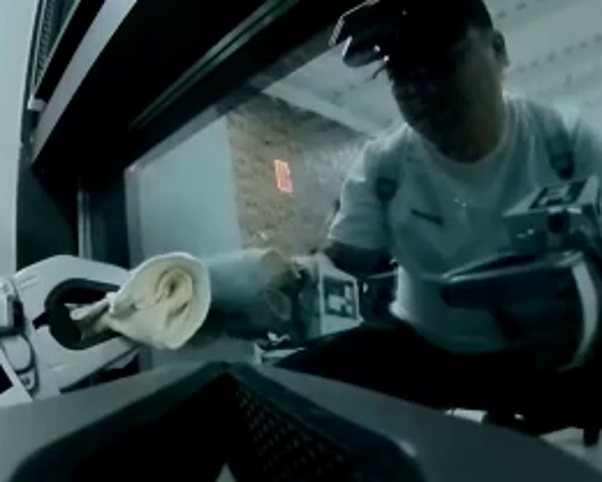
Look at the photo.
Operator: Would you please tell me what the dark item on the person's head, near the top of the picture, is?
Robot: It is a cap.
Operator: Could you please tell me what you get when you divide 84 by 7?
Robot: Twelve
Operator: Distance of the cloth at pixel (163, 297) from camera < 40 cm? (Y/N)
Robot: Y
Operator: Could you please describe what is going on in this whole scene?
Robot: A pale, rolled-up cloth is being held by a white gripper in front of a dark, glossy surface. The surface reflects the cloth and a person in a light T-shirt and a cap, who is holding handheld devices. A dark part with a textured surface is in the foreground.
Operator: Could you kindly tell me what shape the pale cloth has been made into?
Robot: A roll, roughly cylindrical
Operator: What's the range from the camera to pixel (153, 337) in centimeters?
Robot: 22.5 cm
